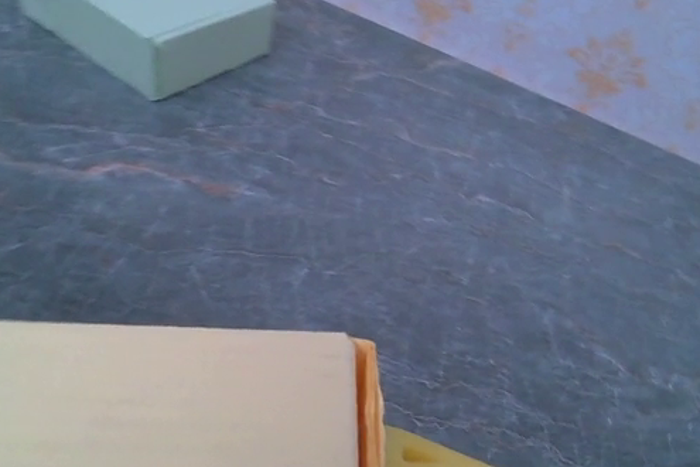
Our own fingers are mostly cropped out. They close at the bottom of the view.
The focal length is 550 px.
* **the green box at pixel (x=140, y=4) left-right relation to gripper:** Left.
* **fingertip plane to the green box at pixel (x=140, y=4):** 31 cm.
